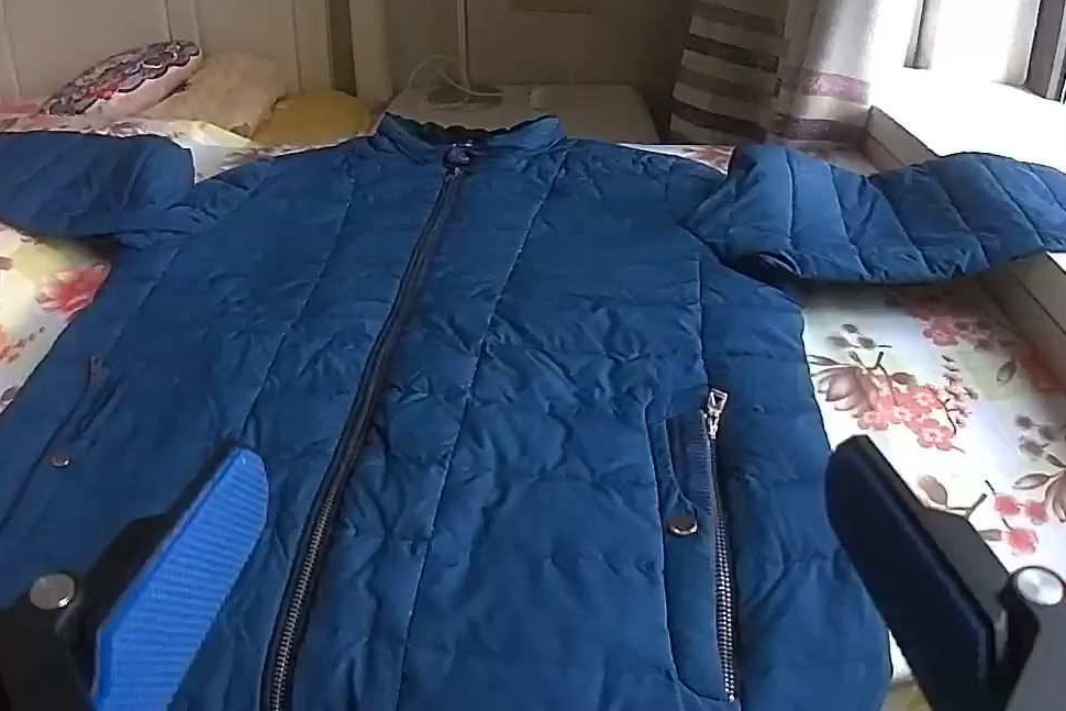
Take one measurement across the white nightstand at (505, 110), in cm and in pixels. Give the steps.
Real span ≈ 53.2 cm
Endpoints: (388, 107), (648, 115)
Span in pixels = √((648 − 388)² + (115 − 107)²) = 260 px
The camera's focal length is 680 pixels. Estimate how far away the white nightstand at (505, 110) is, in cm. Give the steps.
Depth = focal length × real span ÷ span in pixels = 680 × 53.2 ÷ 260 = 139.1 cm
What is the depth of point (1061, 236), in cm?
41.2
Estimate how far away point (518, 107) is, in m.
1.335
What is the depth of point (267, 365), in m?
0.377
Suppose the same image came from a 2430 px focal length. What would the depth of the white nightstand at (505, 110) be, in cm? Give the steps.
Depth = focal length × real span ÷ span in pixels = 2430 × 53.2 ÷ 260 = 497.2 cm
